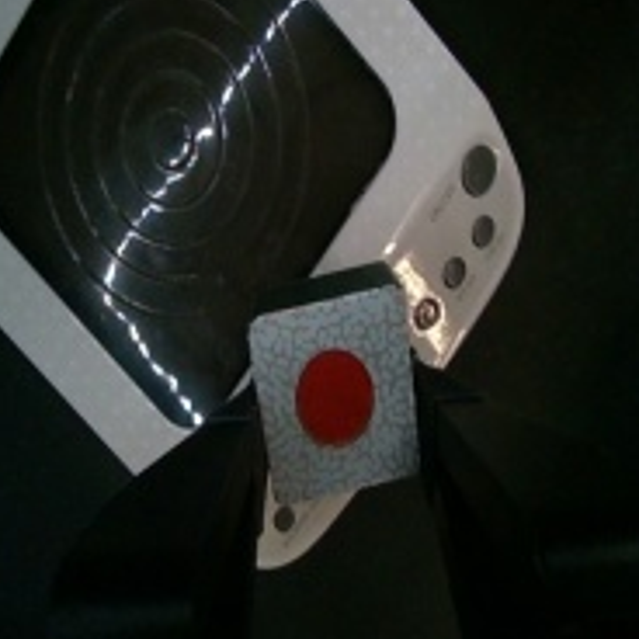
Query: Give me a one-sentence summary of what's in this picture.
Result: Dark gripper jaws hold a small block with a crackle-patterned grey face and a red oval on it, above a white appliance with a black ringed panel and round buttons, on a dark surface.
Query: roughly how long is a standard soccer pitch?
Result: About 105 metres
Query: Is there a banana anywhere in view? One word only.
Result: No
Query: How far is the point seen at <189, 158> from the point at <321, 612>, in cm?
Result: About 12.2 cm.
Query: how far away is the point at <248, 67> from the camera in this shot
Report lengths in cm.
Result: I'd say 15.8 cm.
